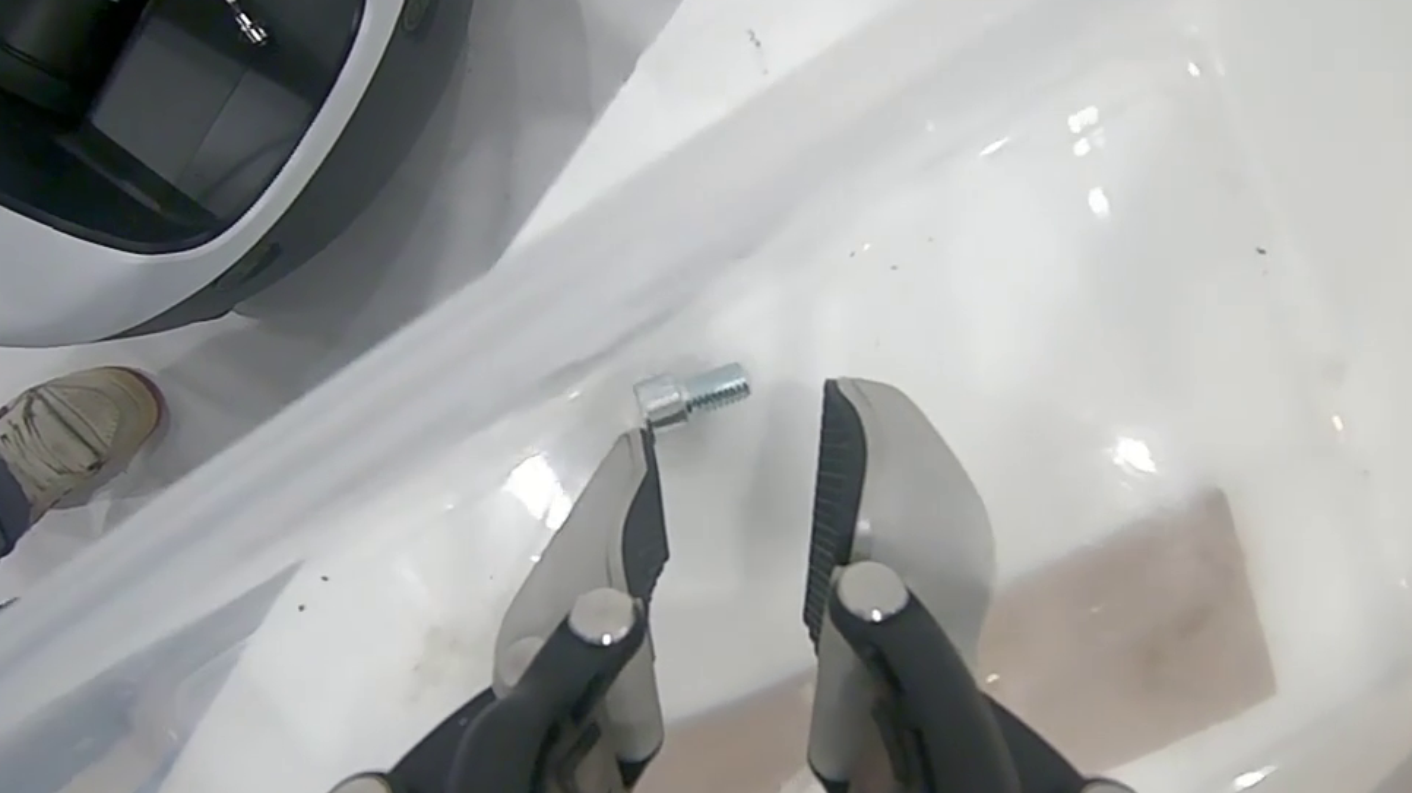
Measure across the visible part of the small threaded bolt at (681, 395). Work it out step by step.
Real span ≈ 2.2 cm
Opposite edges: (639, 407), (747, 377)
Apparent span = √((747 − 639)² + (407 − 377)²) = 112 px
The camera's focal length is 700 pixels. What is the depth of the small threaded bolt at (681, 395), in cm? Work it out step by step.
Distance = focal length × real span / apparent span = 700 × 2.2 / 112 = 13.8 cm
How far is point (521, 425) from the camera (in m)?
0.141
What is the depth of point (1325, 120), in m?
0.134
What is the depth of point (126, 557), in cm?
14.4
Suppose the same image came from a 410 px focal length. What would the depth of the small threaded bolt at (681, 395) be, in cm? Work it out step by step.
Distance = focal length × real span / apparent span = 410 × 2.2 / 112 = 8.1 cm
